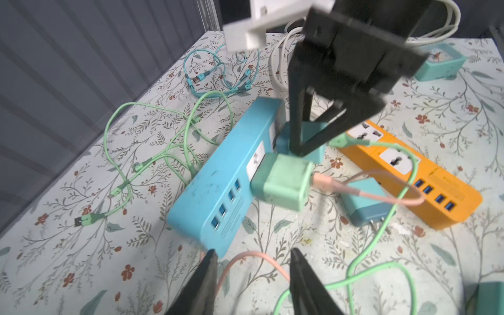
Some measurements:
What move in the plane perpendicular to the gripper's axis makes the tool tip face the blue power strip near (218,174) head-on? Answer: left by 2.6cm; up by 1.4cm
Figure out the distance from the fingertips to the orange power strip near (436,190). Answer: approx. 22.9cm
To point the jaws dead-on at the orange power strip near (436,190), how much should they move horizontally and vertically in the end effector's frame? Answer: right by 20.5cm; down by 3.2cm
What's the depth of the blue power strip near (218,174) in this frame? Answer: approx. 13.8cm
